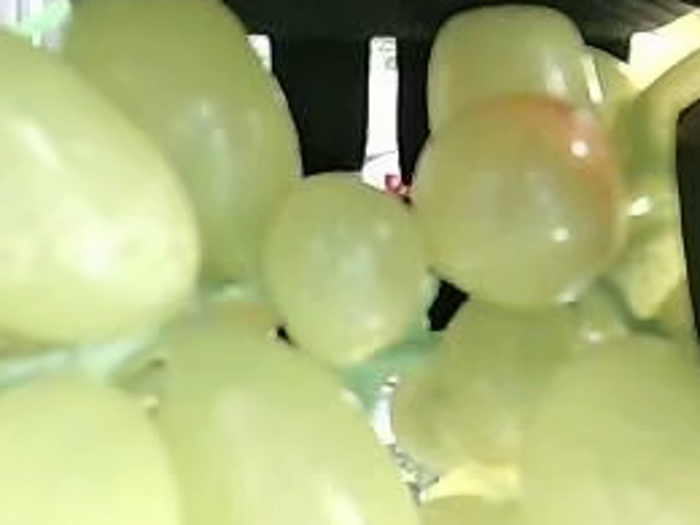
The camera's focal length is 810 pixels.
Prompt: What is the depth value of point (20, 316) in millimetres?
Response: 61 mm.

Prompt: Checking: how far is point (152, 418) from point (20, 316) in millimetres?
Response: 14 mm.

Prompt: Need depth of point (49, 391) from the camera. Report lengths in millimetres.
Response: 64 mm.

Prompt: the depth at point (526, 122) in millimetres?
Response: 79 mm.

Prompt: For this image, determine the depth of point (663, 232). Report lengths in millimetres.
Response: 83 mm.

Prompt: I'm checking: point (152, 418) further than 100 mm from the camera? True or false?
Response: False.

